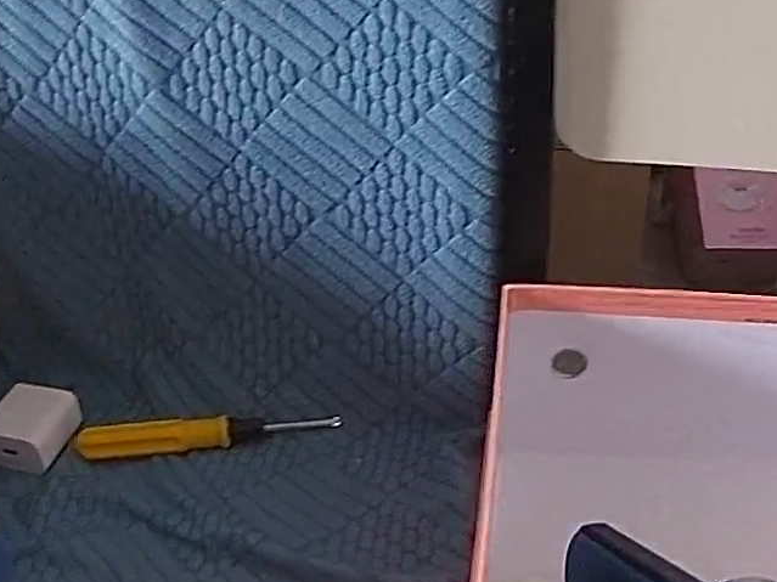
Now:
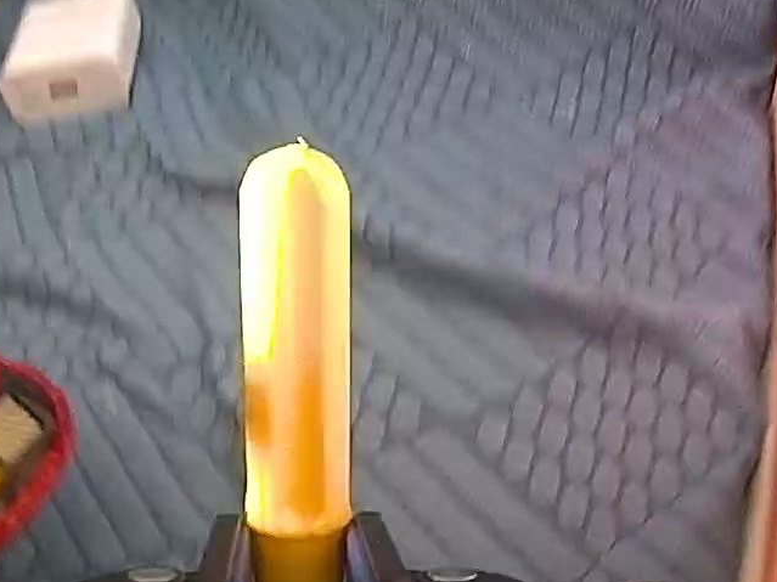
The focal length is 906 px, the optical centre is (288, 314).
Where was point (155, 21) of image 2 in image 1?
[90, 410]
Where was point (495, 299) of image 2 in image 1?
[303, 579]
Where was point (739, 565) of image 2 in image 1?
out of view
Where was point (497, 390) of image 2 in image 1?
out of view
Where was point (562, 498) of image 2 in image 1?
out of view
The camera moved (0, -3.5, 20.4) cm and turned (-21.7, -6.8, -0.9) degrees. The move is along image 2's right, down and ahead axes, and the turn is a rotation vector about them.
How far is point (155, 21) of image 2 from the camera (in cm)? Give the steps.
Same point in image 1: (90, 410)
Lens distortion: too large to triangulate
Depth by eye: about 38.2 cm
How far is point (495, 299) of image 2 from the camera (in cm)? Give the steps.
Same point in image 1: (303, 579)
Lens distortion: too large to triangulate
Depth by eye: about 27.6 cm
